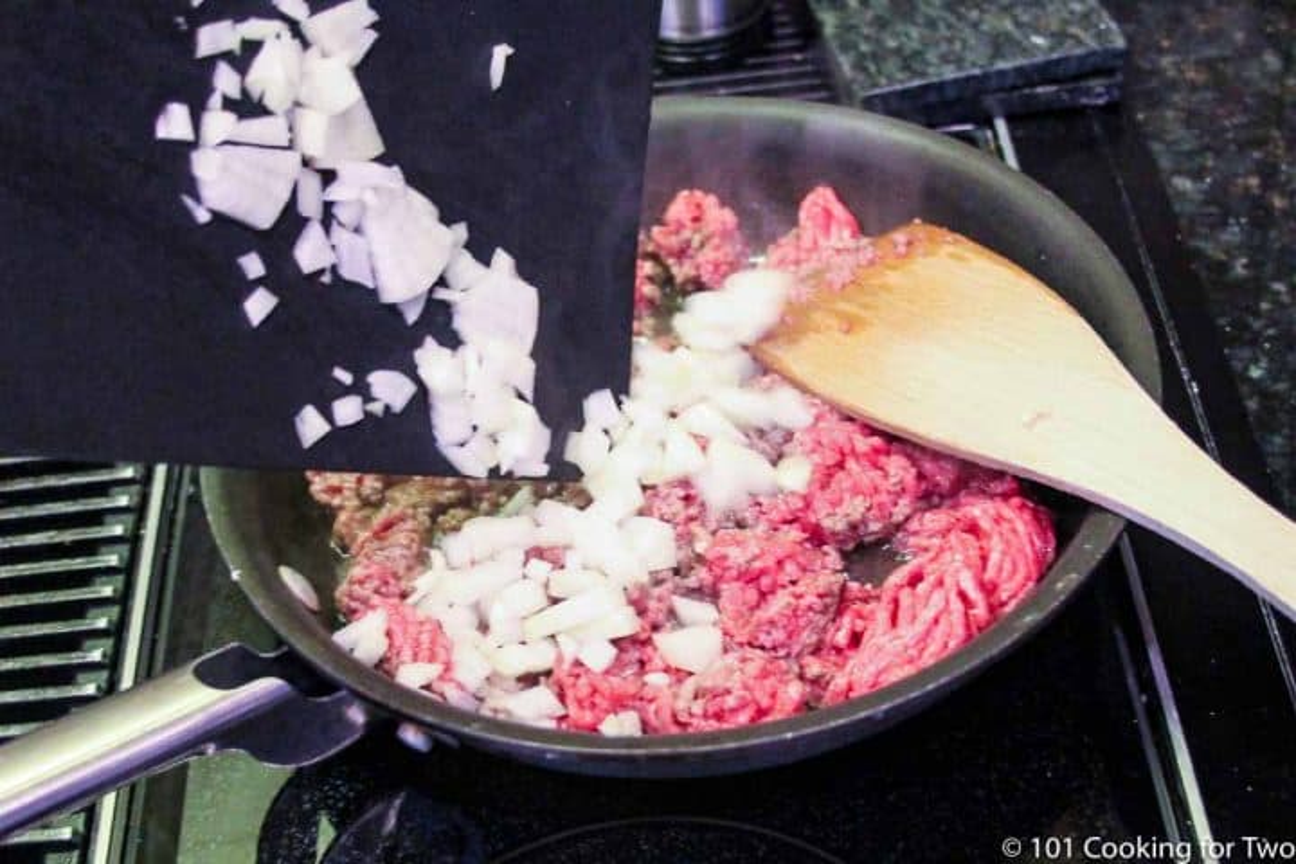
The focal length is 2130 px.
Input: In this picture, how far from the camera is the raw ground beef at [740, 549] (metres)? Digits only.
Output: 0.665
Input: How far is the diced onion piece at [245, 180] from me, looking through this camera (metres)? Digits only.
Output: 0.607
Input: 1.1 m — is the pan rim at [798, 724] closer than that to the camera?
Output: yes
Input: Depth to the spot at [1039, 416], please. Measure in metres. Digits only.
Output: 0.660
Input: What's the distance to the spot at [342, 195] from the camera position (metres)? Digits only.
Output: 0.624
